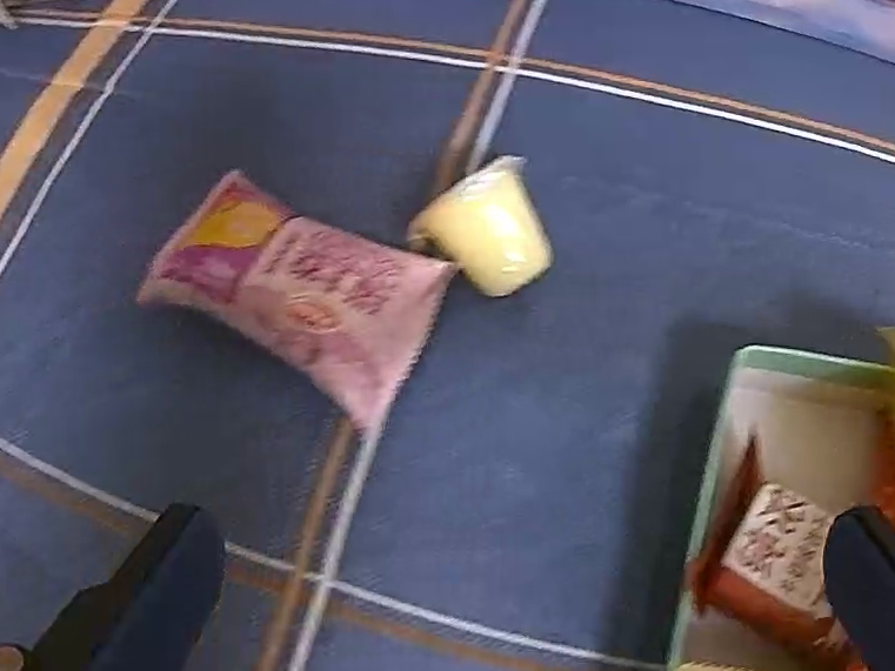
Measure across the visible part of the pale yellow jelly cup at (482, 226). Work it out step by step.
True span ≈ 4.2 cm
Endpoints: (456, 184), (520, 287)
Apparent span = √((520 − 456)² + (287 − 184)²) = 121 px
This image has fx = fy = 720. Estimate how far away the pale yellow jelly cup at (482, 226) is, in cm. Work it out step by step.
Depth = focal length × true span ÷ apparent span = 720 × 4.2 ÷ 121 = 25.0 cm
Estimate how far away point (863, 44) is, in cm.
31.5
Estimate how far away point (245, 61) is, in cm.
32.0
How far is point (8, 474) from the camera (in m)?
0.229
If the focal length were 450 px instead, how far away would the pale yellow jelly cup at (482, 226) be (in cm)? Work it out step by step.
Depth = focal length × true span ÷ apparent span = 450 × 4.2 ÷ 121 = 15.6 cm
